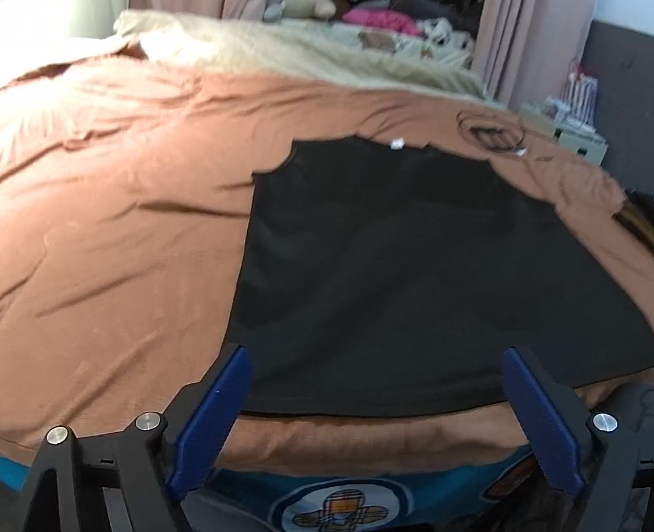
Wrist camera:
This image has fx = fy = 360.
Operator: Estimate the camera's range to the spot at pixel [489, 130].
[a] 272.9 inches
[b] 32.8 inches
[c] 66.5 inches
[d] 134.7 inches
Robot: b
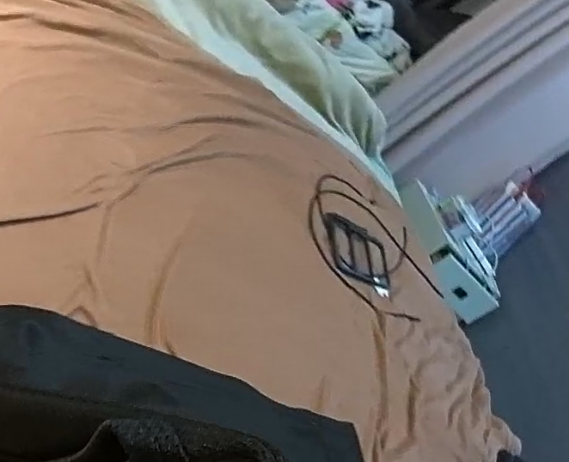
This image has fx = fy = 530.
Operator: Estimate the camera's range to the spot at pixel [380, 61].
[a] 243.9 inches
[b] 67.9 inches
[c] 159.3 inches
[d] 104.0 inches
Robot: b
